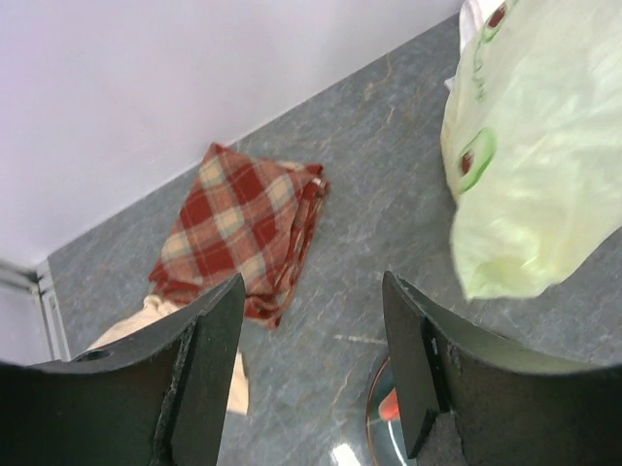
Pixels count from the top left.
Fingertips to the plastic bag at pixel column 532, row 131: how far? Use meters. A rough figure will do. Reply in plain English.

Roughly 0.25 meters.

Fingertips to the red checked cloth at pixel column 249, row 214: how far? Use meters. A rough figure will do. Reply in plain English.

Roughly 0.43 meters.

